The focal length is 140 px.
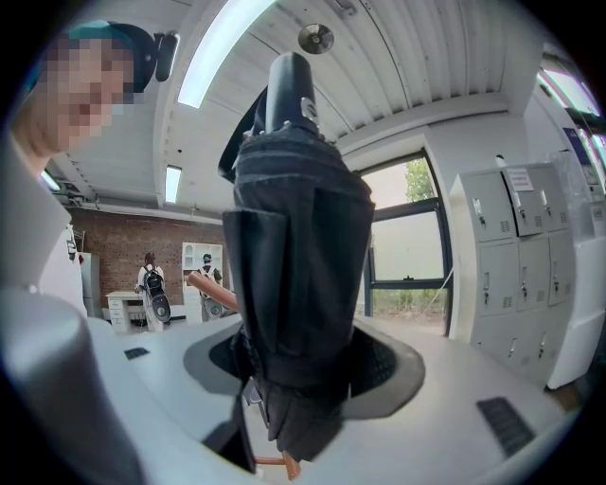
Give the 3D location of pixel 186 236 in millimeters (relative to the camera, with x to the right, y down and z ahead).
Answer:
(-3011, -171, 3034)

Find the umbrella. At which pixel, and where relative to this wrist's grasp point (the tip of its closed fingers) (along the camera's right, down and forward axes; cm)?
[298, 256], offset (0.5, -4.8, -4.8)

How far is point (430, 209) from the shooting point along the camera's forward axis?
121.4 cm

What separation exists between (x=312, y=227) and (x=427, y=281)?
1.782 meters

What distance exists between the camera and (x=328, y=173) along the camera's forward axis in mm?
60

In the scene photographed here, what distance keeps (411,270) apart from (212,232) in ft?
14.401

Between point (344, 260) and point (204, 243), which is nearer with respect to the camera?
point (344, 260)

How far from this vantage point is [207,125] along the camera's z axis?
118.2cm

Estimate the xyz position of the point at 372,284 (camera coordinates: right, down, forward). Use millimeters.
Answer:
(822, 502, 1596)

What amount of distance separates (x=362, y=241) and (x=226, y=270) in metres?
4.341

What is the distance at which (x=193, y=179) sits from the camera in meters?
2.107

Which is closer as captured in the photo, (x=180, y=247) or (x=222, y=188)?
(x=222, y=188)

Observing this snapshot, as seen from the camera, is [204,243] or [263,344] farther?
[204,243]

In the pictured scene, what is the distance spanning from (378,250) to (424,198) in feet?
2.692

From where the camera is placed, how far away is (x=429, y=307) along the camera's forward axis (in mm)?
1205

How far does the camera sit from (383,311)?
1540 millimetres

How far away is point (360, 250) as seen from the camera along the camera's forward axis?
0.212 ft

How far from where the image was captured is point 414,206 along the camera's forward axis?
132.2 centimetres

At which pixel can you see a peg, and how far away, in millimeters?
[213, 289], 148 millimeters
